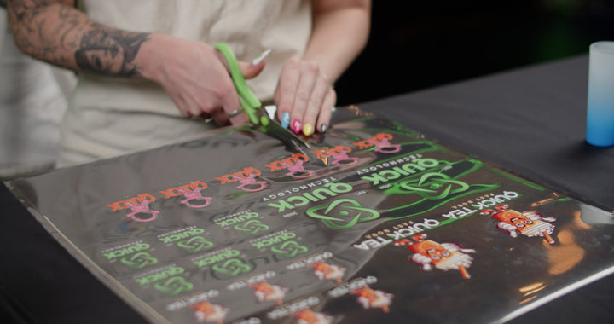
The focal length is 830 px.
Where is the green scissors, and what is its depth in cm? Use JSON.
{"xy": [257, 105], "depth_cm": 97.1}
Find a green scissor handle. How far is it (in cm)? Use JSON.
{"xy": [240, 84], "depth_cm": 99.4}
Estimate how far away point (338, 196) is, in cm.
80.0
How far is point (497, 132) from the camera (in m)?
0.990
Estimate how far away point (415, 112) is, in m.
1.066
